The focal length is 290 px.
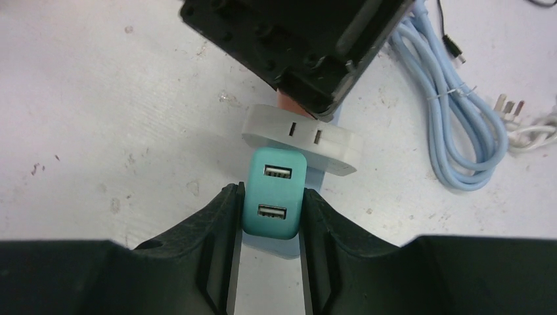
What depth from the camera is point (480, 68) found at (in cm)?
30.6

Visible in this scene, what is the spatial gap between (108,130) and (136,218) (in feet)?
0.238

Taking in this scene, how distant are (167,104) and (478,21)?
0.344 meters

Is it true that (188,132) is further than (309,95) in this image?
Yes

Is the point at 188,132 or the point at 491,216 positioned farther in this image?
the point at 491,216

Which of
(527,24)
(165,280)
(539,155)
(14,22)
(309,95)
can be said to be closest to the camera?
(165,280)

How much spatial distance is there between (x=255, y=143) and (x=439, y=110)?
0.206m

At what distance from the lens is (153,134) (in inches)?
9.03

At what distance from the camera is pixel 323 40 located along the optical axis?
82 mm

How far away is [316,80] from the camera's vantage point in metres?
0.088

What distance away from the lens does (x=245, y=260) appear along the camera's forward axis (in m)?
0.231

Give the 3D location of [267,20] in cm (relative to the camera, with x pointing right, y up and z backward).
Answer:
(-0.3, 4.2, -8.8)

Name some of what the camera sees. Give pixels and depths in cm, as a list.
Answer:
- teal two-port USB plug (274, 197): 12.7 cm
- white plug (298, 139): 14.4 cm

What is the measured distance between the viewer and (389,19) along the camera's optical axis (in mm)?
89

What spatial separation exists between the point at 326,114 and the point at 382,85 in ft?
0.673

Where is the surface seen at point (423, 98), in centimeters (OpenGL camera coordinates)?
(14.9, 6.0, -28.6)

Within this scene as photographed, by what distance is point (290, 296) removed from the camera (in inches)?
9.19

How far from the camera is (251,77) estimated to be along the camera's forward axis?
0.829 feet
